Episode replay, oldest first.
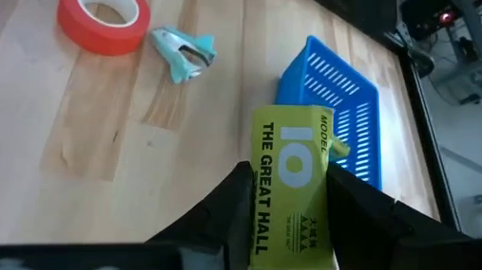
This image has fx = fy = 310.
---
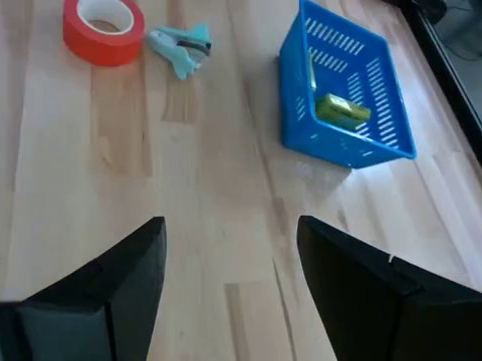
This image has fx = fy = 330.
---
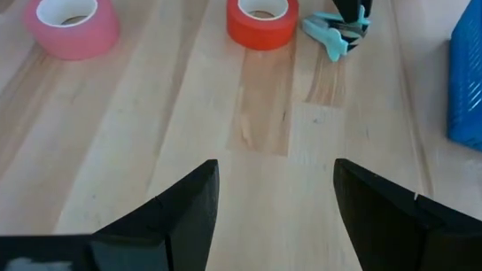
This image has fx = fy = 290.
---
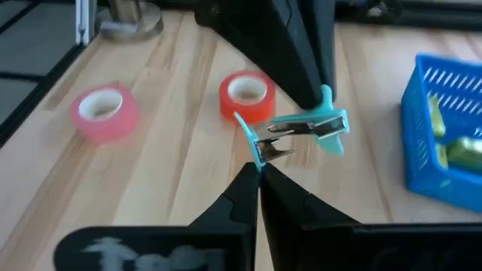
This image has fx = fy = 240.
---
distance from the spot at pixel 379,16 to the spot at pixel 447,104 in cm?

Between the spot at pixel 379,16 and the spot at pixel 447,104, the distance is 18.9 cm.

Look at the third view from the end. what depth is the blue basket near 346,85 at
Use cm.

From the look of it, the blue basket near 346,85 is 38.6 cm from the camera.

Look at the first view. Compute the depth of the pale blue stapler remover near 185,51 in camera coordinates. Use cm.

Measured from the camera, the pale blue stapler remover near 185,51 is 27.1 cm away.

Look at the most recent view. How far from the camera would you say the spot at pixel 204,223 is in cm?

The depth of the spot at pixel 204,223 is 6.1 cm.

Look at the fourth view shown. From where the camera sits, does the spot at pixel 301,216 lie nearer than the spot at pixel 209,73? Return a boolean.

true

